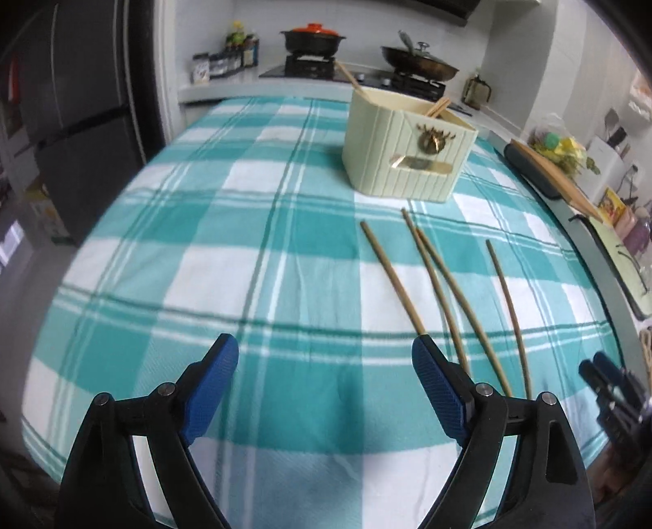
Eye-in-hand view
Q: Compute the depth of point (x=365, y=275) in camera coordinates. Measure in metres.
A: 0.234 m.
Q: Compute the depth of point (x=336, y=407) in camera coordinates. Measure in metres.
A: 0.155 m.
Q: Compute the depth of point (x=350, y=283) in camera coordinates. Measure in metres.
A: 0.226 m.
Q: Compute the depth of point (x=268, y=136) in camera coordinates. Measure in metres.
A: 0.415 m.
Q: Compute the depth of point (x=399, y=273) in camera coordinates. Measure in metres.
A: 0.240 m.
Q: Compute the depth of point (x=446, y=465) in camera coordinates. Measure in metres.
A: 0.126 m.
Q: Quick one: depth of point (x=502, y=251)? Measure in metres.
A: 0.291 m.
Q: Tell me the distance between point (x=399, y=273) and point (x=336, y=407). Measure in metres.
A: 0.140 m.
